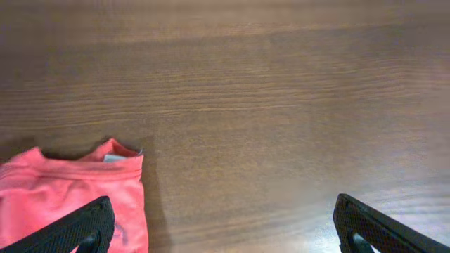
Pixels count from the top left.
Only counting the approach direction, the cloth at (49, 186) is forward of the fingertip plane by 4.8 inches.
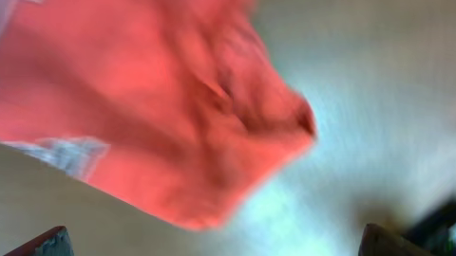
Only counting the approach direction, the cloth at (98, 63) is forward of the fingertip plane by 4.7 inches.
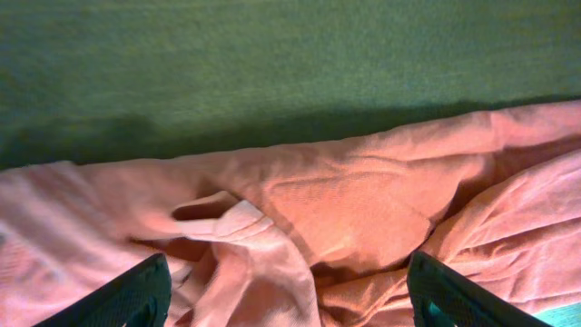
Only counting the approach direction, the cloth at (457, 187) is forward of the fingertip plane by 3.4 inches.
